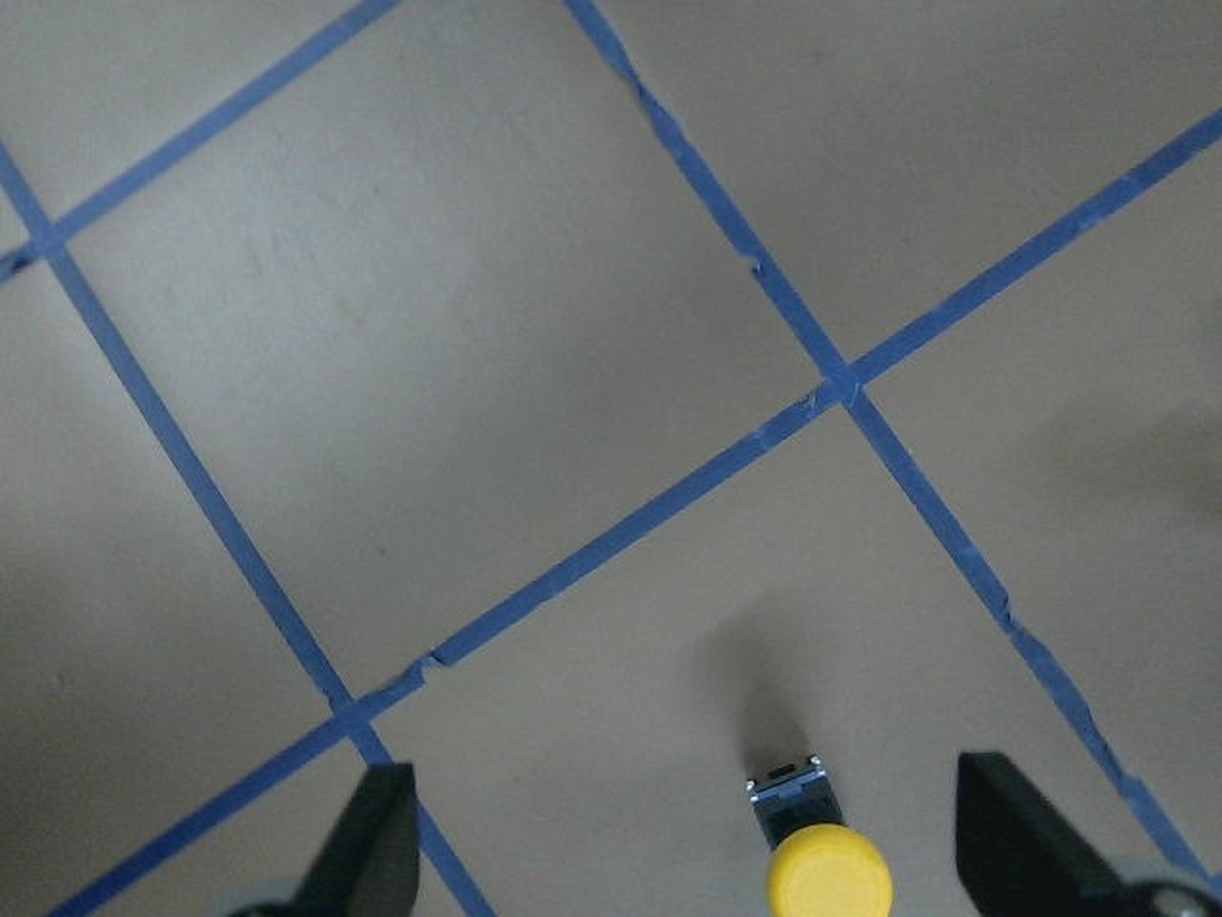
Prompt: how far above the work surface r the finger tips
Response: about 19.6 centimetres

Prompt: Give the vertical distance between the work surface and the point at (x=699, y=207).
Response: about 0.0 centimetres

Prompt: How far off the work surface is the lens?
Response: about 35.8 centimetres

